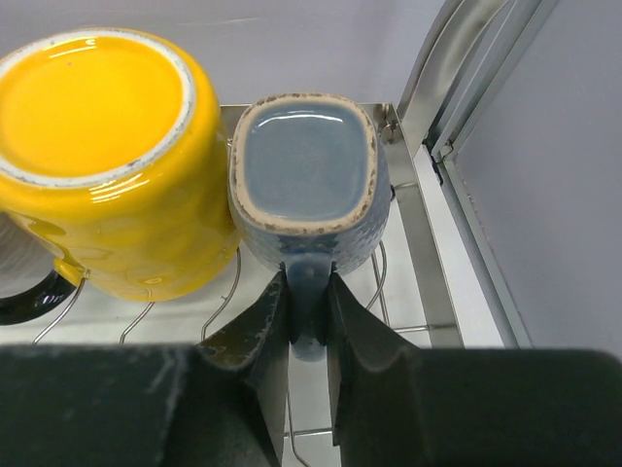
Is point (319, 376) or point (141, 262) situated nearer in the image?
point (141, 262)

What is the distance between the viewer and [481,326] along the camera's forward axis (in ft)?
0.770

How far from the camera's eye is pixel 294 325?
128mm

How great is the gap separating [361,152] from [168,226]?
0.072 meters

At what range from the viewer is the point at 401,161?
8.56 inches

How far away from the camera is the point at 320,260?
11.4 cm

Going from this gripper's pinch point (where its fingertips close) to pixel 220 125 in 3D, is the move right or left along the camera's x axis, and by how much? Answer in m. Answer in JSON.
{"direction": "left", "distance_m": 0.031}

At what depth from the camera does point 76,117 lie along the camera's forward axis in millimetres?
120

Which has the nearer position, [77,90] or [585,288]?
[77,90]

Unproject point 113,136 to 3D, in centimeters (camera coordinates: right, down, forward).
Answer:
(-6.2, -3.1, 11.7)

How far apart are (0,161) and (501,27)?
0.265 metres

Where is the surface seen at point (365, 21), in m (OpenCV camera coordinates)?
(0.034, -0.138, 0.241)

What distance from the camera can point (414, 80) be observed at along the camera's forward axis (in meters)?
0.184

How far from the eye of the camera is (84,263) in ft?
0.454

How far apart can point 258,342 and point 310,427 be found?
14.7 cm

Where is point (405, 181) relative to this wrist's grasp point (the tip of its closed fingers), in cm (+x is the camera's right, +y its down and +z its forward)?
(5.7, -5.0, 7.5)

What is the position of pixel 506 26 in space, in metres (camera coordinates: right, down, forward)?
(0.121, -0.130, 0.233)

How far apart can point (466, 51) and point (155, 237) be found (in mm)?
152

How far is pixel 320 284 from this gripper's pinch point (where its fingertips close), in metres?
0.029

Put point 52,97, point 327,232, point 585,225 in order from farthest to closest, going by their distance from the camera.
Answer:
point 585,225
point 52,97
point 327,232

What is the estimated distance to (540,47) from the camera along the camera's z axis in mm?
234

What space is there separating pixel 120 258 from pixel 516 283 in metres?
0.259

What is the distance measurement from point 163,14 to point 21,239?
0.142 meters

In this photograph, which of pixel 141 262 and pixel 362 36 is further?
pixel 362 36

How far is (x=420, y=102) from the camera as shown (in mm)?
193

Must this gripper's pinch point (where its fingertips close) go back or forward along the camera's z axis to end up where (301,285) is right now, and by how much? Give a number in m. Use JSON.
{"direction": "back", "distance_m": 0.029}

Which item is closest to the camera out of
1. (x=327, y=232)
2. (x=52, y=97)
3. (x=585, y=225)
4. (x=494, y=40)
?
(x=327, y=232)
